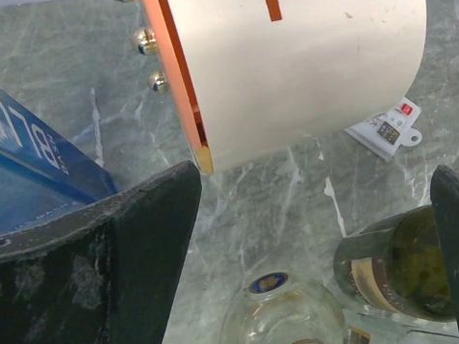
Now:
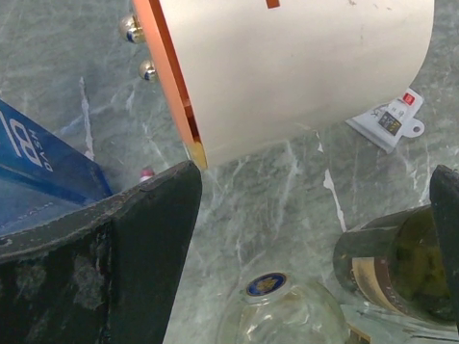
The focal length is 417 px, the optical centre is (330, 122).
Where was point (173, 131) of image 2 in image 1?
[180, 139]
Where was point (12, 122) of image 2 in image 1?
[34, 127]
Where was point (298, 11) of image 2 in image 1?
[299, 23]
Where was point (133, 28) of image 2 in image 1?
[144, 41]
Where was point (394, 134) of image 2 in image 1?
[392, 143]
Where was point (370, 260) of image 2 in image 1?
[368, 260]
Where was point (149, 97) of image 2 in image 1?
[157, 108]
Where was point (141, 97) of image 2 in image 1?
[149, 108]
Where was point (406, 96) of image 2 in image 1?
[404, 107]
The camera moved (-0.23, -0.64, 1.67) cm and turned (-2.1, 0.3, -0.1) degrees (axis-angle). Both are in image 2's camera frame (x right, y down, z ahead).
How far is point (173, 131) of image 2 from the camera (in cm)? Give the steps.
Same point in image 1: (180, 139)
Lens distortion: small
Without the rotation = (180, 139) rotated by (2.1, -0.3, 0.1) degrees = (178, 123)
Disparity in y = 123 - 131 = -8 px, too small to triangulate
Depth ≈ 42.5 cm
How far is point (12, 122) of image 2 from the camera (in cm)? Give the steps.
Same point in image 1: (34, 127)
Lens distortion: too large to triangulate
Depth ≈ 23.7 cm
